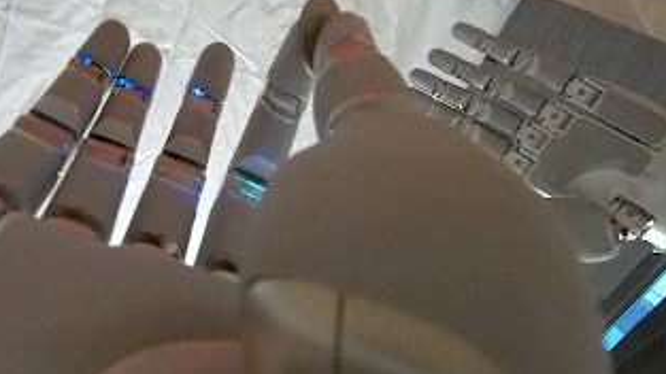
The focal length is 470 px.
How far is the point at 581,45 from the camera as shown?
1.857 meters

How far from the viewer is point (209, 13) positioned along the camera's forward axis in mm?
664

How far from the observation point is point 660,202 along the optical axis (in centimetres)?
39.0

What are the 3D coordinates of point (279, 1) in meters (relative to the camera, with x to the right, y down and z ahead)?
(-0.087, -0.277, 0.736)

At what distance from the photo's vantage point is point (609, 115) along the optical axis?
1.292 ft

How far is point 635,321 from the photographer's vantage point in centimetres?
183.3

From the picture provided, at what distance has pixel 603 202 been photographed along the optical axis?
1.308 ft

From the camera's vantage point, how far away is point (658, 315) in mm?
1800

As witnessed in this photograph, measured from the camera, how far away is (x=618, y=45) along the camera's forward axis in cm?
180.0

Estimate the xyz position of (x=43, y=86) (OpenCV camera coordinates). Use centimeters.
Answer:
(-38.7, -12.3, 55.5)

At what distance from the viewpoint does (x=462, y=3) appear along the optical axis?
3.331ft

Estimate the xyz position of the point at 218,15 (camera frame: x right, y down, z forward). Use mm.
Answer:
(-174, -240, 675)
